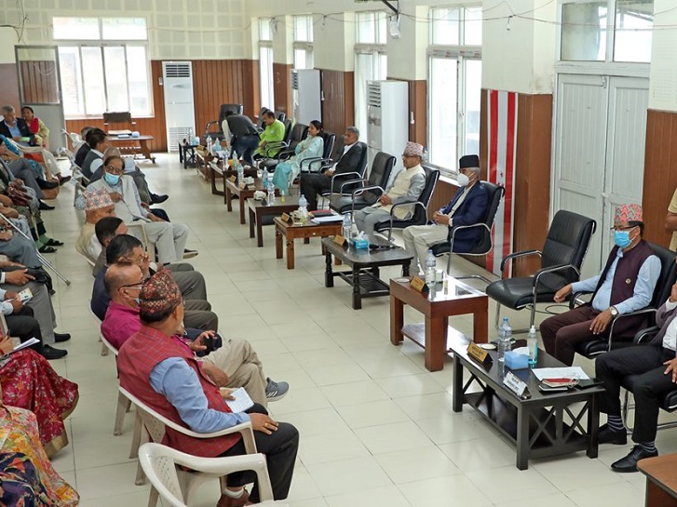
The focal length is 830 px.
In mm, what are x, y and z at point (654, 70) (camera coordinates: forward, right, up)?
(5366, 2037, 1184)

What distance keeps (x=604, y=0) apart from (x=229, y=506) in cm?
468

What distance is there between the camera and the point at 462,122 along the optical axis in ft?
28.6

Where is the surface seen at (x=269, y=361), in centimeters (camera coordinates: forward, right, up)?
(567, -47, -74)

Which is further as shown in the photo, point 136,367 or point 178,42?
point 178,42

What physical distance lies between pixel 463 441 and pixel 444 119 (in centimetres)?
536

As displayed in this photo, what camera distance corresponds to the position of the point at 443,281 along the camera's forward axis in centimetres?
582

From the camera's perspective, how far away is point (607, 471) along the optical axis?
161 inches

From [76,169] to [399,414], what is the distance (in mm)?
7596

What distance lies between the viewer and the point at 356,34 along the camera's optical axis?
11.4 metres

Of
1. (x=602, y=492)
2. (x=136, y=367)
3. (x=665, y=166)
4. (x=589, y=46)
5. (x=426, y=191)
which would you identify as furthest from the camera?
(x=426, y=191)

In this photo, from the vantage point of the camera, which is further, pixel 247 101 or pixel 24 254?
pixel 247 101

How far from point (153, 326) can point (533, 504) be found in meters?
1.92

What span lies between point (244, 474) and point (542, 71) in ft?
15.2

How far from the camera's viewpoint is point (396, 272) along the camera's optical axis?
787cm

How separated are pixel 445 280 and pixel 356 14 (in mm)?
6457

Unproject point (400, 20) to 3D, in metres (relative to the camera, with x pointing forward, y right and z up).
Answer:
(9.48, 0.71, 2.66)

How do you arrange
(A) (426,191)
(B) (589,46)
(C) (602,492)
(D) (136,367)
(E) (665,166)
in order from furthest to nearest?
(A) (426,191) → (B) (589,46) → (E) (665,166) → (C) (602,492) → (D) (136,367)

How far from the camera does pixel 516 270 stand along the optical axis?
7377 millimetres

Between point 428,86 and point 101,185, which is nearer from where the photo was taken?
point 101,185

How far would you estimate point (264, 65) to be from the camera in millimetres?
16797

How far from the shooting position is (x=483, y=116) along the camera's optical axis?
7730 millimetres

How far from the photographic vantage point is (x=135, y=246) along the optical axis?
4.57 metres
